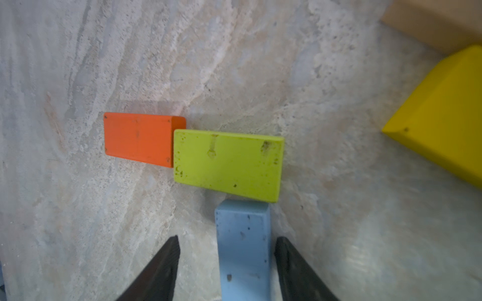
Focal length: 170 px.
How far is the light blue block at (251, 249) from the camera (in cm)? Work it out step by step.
Real span ≈ 3.1 cm
Edge pixels: (217, 251), (271, 248)
Span in the image = √((271 - 217)² + (251 - 248)²) = 54 px
Distance from the camera = focal length × real span / span in the image = 170 × 3.1 / 54 = 9.8 cm
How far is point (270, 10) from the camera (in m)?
0.089
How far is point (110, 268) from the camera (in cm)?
16.3
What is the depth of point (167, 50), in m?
0.113
